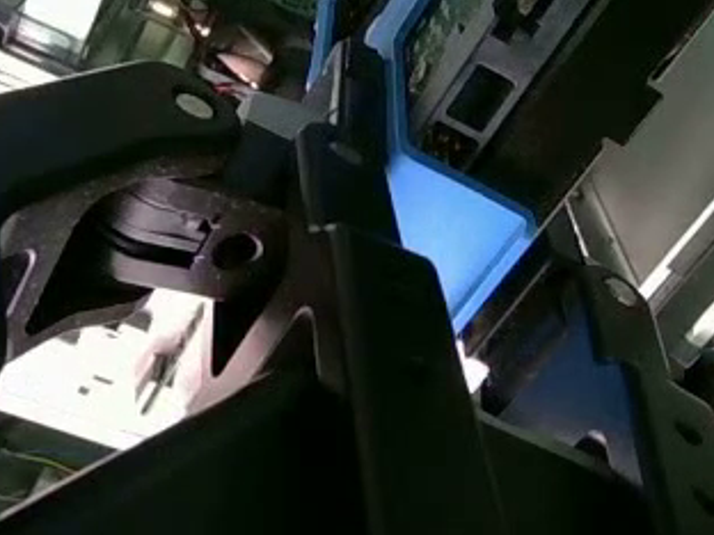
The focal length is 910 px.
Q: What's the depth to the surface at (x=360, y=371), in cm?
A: 8 cm.
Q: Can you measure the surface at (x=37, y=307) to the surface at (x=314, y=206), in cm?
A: 3 cm.
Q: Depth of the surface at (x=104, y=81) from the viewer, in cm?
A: 10 cm.
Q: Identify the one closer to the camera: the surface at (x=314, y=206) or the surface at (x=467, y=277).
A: The surface at (x=314, y=206).
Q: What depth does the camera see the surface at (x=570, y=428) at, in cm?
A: 11 cm.
